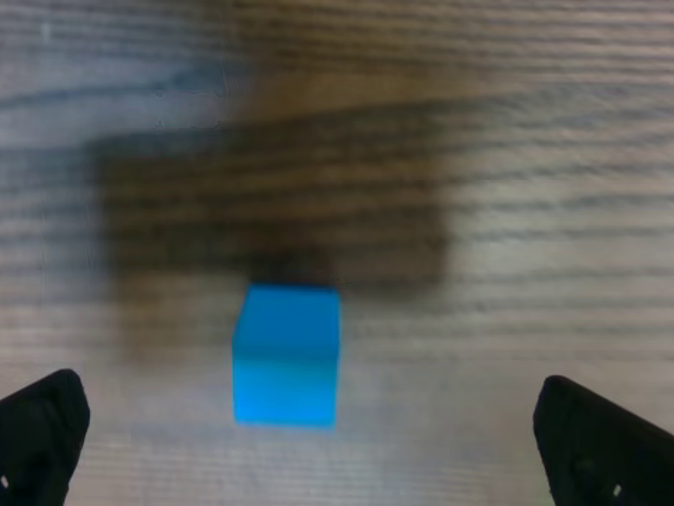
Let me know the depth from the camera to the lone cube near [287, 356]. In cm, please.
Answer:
10.7 cm.
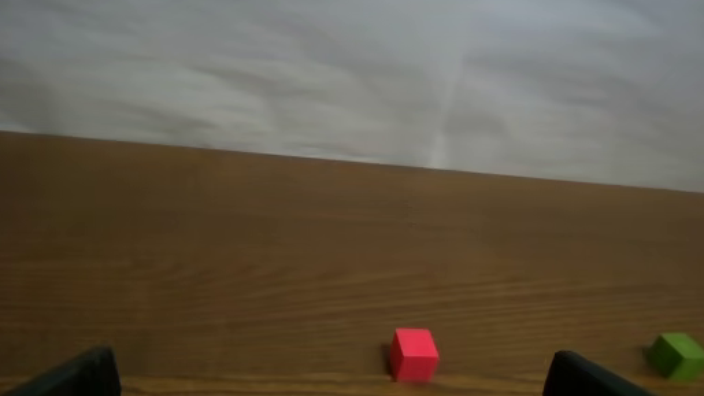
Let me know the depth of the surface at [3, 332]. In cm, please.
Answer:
29.0 cm.
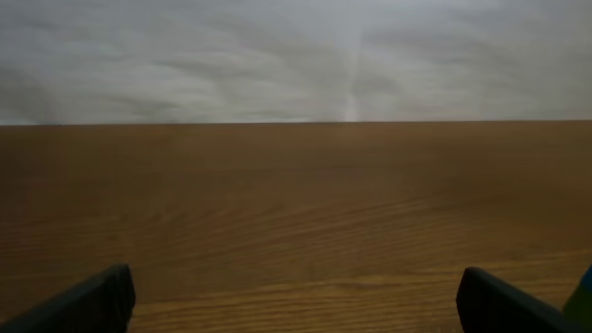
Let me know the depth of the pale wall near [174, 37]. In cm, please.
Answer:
55.4 cm.
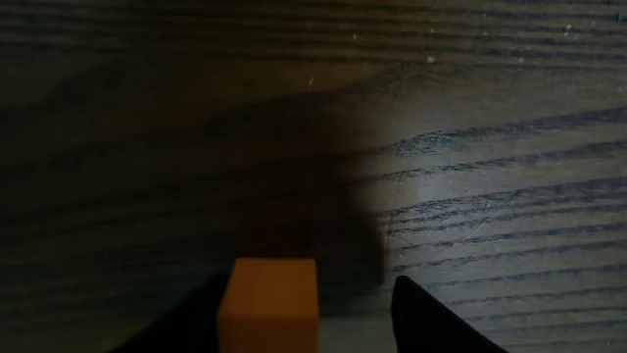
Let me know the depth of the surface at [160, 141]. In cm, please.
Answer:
9.1 cm.
